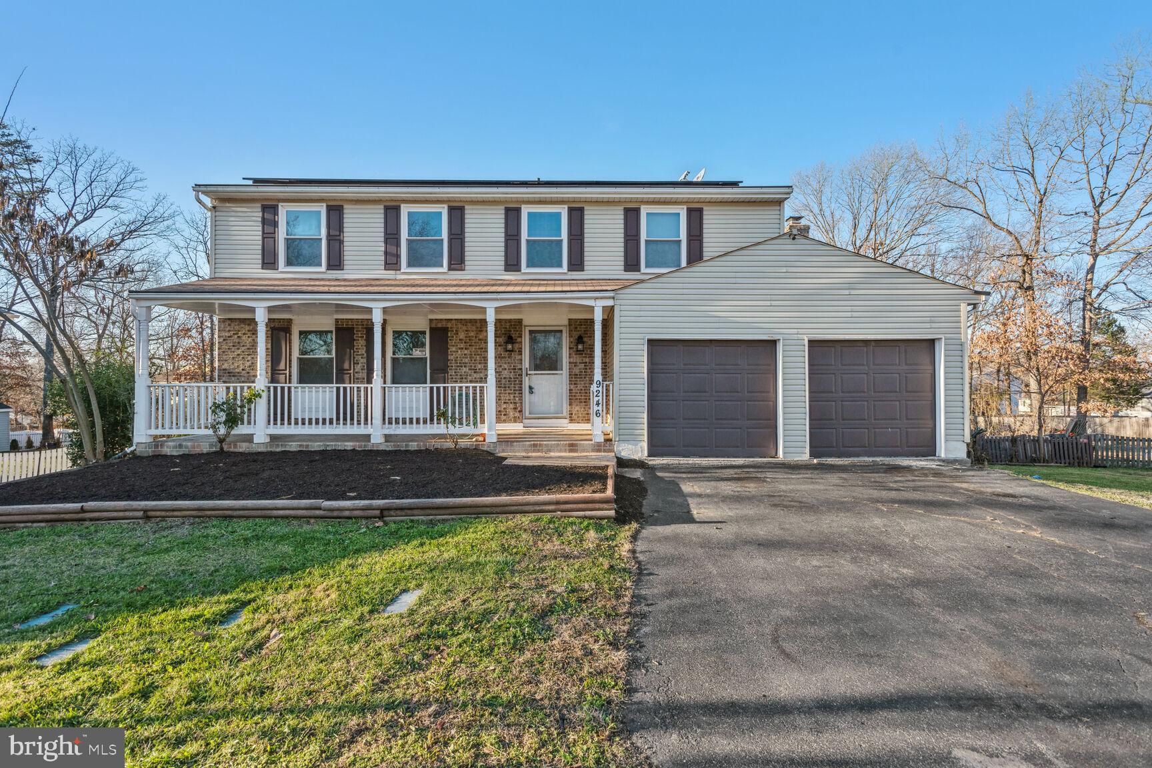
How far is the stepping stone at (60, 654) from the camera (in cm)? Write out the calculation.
Edges: (36, 664), (93, 640)
Actual size: about 33.7 cm
Size in pixels = sqrt((93 - 36)^2 + (664 - 640)^2) = 62 px
Focal length: about 540 px
Depth = focal length * actual size / size in pixels = 540 * 33.7 / 62 = 293.5 cm
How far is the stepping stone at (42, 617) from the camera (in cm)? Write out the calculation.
Edges: (15, 629), (76, 604)
Actual size: about 41.8 cm
Size in pixels = sqrt((76 - 15)^2 + (629 - 604)^2) = 66 px
Depth = focal length * actual size / size in pixels = 540 * 41.8 / 66 = 342.0 cm
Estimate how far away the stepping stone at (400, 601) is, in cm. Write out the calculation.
Edges: (387, 614), (418, 589)
Actual size: about 26.5 cm
Size in pixels = sqrt((418 - 387)^2 + (614 - 589)^2) = 40 px
Depth = focal length * actual size / size in pixels = 540 * 26.5 / 40 = 357.8 cm
